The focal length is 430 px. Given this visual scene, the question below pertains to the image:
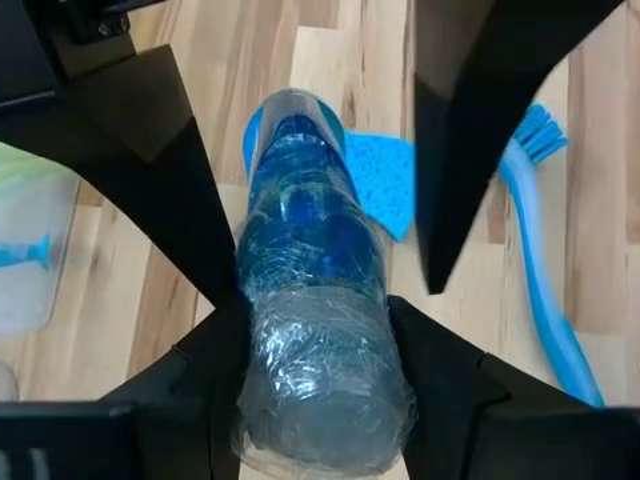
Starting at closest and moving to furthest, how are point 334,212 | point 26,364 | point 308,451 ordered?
1. point 308,451
2. point 334,212
3. point 26,364

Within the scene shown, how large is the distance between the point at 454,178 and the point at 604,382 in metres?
0.30

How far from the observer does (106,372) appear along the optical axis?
30.2 centimetres

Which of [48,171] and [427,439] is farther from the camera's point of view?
[48,171]

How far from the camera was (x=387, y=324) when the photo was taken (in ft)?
0.29

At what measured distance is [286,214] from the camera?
101mm

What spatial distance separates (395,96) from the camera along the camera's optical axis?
35.3cm

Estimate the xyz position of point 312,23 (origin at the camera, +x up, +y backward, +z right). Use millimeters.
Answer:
(182, -363, -7)

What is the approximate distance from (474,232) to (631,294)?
0.385ft

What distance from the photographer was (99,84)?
0.07m

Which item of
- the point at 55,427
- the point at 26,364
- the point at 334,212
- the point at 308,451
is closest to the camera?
the point at 55,427

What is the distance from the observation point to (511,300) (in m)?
0.32

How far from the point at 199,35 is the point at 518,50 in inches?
13.70

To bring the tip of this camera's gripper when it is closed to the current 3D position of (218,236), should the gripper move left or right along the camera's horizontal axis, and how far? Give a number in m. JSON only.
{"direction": "left", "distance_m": 0.025}

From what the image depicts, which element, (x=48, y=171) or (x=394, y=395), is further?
(x=48, y=171)

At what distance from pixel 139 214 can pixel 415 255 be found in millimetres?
260

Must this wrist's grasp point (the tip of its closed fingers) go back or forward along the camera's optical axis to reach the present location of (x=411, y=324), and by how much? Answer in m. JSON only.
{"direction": "back", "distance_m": 0.021}

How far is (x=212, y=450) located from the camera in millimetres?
59

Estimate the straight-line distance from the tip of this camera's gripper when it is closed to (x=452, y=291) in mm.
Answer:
234

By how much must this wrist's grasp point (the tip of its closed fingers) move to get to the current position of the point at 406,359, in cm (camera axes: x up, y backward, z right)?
(-0.3, 2.5, 1.6)

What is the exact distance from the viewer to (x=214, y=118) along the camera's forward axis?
344 millimetres

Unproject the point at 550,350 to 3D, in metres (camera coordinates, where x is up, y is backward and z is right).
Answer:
(-0.076, -0.308, 0.157)

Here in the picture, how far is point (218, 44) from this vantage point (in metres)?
0.36

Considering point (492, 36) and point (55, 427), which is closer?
point (55, 427)

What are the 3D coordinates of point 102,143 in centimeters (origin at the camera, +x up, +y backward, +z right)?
(1.8, -7.5, -3.9)

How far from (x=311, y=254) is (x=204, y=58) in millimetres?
319

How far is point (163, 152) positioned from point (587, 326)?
331mm
